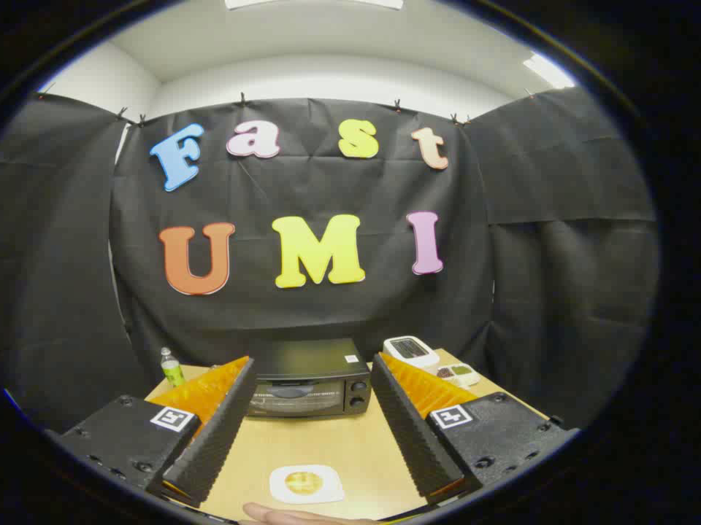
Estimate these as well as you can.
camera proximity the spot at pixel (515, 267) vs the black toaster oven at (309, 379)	the black toaster oven at (309, 379)
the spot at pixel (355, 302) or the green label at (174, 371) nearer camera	the green label at (174, 371)
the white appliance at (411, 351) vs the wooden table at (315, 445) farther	the white appliance
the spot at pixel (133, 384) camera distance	21.5 inches
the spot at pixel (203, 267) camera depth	30.5 inches
